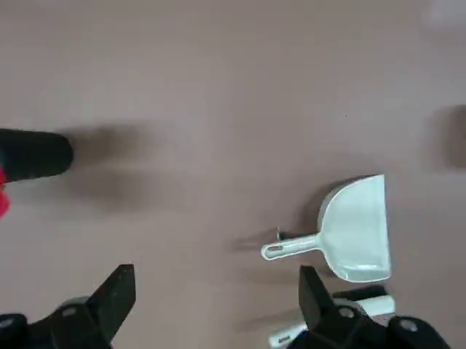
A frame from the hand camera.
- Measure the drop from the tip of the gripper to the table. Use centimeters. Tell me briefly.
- To bring its tips level with the table, the hand must descend 46.7 cm.
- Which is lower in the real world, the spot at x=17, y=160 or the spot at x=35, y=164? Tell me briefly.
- The one that's lower is the spot at x=35, y=164.
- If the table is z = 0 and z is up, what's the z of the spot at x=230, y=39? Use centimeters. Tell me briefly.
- The spot at x=230, y=39 is 0.0 cm above the table.
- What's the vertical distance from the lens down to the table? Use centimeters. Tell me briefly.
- The camera is 61.7 cm above the table.
